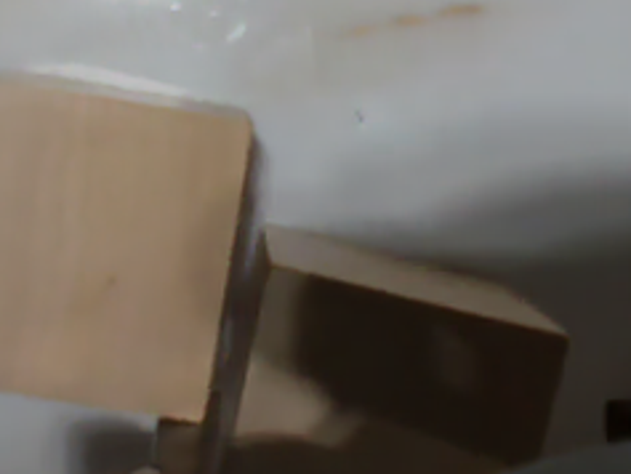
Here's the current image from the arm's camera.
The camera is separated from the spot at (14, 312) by 19.0 cm.
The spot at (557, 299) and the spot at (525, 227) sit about 1.6 cm from each other.
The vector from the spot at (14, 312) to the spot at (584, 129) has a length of 12.0 cm.
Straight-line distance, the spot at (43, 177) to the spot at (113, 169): 1.1 cm.
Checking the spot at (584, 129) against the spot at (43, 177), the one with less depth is the spot at (43, 177).
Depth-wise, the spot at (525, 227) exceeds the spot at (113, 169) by 5.8 cm.
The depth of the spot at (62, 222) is 18.9 cm.
